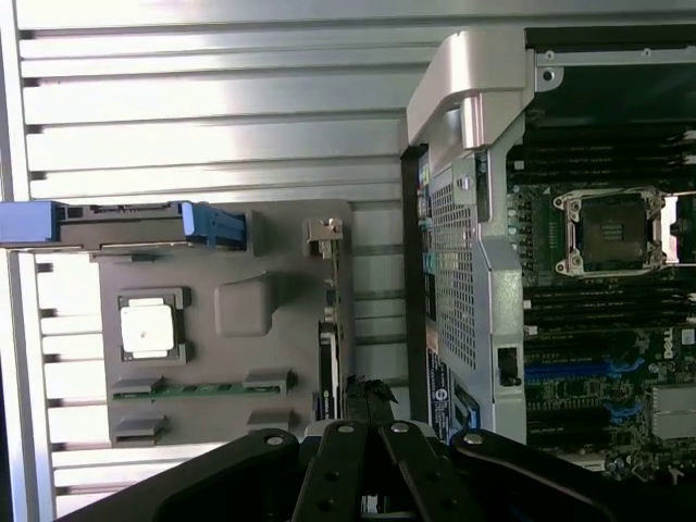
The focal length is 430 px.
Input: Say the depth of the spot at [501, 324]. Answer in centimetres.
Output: 21.3
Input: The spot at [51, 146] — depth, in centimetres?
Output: 37.1
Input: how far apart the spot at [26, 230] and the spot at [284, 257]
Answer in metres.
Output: 0.192
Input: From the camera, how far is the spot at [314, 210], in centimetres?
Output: 37.1
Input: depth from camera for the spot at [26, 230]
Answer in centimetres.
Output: 21.1
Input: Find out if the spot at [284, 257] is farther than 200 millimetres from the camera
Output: yes
